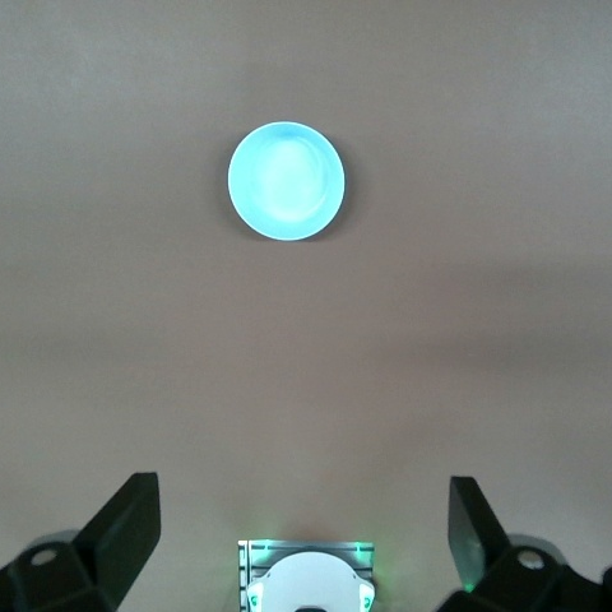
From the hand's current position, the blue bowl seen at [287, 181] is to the left.
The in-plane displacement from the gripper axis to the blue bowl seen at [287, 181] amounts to 4.5 centimeters to the left and 15.5 centimeters up.
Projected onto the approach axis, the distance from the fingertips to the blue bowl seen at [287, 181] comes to 41.1 centimeters.
